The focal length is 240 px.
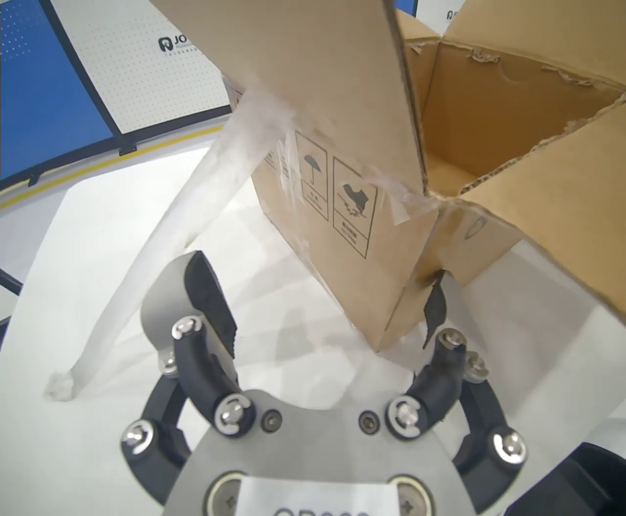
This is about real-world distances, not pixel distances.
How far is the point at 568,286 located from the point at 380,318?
23.5 cm

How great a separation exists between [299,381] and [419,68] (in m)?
0.417

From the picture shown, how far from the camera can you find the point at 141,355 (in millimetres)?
209

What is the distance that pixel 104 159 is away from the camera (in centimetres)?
174.9

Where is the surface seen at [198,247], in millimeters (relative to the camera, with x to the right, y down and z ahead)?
(-149, -13, 289)

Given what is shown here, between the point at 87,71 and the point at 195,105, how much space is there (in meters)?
0.714

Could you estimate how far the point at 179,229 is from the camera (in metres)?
0.141

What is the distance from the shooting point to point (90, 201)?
0.363 m

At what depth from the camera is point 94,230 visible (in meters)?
0.320

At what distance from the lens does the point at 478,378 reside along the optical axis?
0.075 meters

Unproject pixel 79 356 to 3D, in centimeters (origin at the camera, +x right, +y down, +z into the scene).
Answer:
(-22.7, 9.4, 20.7)

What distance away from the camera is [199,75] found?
1.753 m

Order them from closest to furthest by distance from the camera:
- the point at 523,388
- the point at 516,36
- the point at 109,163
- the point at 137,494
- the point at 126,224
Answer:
the point at 137,494, the point at 523,388, the point at 516,36, the point at 126,224, the point at 109,163

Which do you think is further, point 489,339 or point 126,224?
point 126,224

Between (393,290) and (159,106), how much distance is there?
240.8 cm

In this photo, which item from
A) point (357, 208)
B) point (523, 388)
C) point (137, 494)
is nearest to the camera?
point (357, 208)

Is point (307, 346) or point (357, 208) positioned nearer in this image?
point (357, 208)

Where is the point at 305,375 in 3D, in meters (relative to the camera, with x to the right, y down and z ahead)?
(-0.010, 0.097, 0.192)

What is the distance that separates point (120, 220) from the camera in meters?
0.332

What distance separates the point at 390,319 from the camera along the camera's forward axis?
0.491 feet

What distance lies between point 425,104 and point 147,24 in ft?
7.004

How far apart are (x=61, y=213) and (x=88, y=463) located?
384mm

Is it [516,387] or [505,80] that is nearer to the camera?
[516,387]
